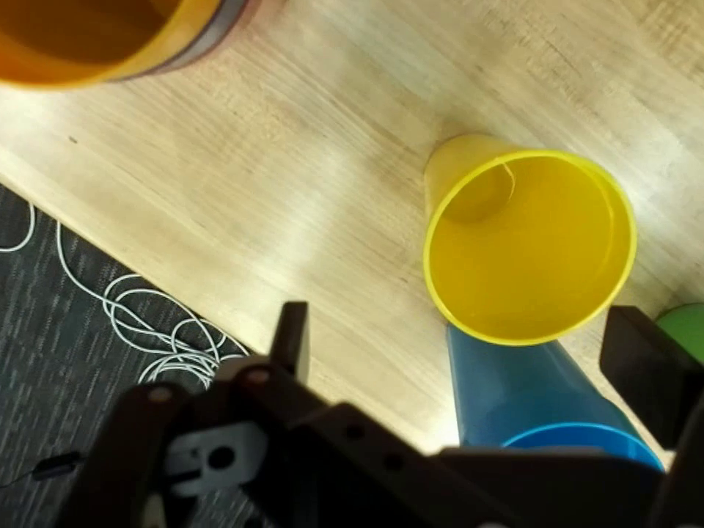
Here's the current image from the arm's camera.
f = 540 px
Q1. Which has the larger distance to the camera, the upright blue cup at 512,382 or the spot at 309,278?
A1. spot at 309,278

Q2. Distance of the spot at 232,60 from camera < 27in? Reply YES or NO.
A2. YES.

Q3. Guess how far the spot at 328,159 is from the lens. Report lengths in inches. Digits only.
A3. 13.2

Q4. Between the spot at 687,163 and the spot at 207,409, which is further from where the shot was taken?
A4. spot at 687,163

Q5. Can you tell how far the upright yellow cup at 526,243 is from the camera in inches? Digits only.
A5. 11.5

